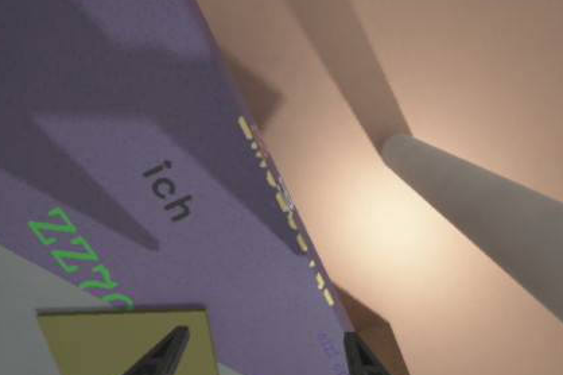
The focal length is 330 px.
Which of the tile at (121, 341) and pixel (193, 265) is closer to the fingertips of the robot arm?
pixel (193, 265)

